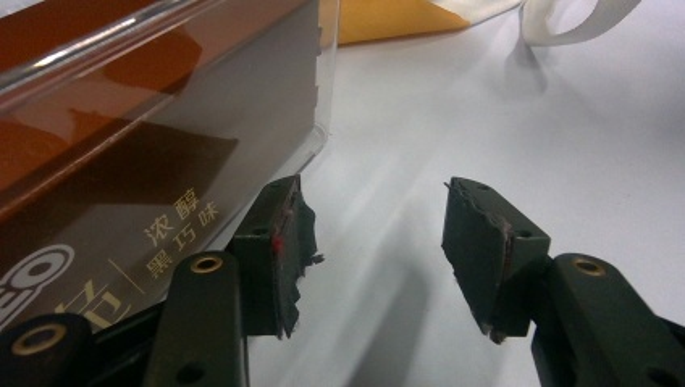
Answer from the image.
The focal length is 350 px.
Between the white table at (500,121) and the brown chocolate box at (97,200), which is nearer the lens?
brown chocolate box
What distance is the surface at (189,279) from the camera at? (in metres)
0.061
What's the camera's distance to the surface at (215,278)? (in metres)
0.062
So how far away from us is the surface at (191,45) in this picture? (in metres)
0.068
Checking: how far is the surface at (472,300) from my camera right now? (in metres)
0.081
